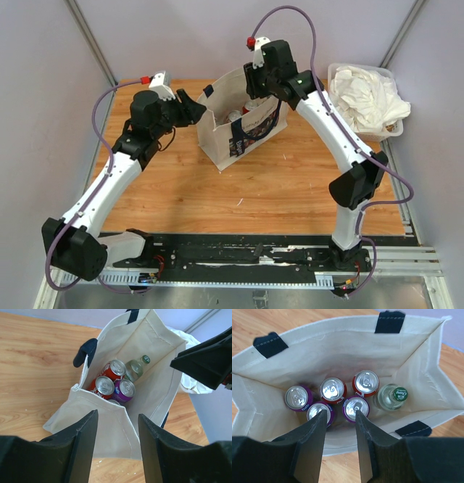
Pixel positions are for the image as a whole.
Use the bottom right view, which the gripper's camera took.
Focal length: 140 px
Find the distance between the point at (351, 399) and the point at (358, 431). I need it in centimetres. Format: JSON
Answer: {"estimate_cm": 21.2}
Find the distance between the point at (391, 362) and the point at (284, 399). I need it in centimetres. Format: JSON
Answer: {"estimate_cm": 26.5}
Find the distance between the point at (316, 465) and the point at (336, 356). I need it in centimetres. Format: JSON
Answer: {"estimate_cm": 23.4}
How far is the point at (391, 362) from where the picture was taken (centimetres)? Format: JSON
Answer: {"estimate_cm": 32.8}
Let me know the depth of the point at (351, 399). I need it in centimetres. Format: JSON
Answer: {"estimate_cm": 32.1}
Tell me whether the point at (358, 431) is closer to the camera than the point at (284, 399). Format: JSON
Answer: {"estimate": true}
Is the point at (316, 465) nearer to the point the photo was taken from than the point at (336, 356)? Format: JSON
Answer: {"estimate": true}
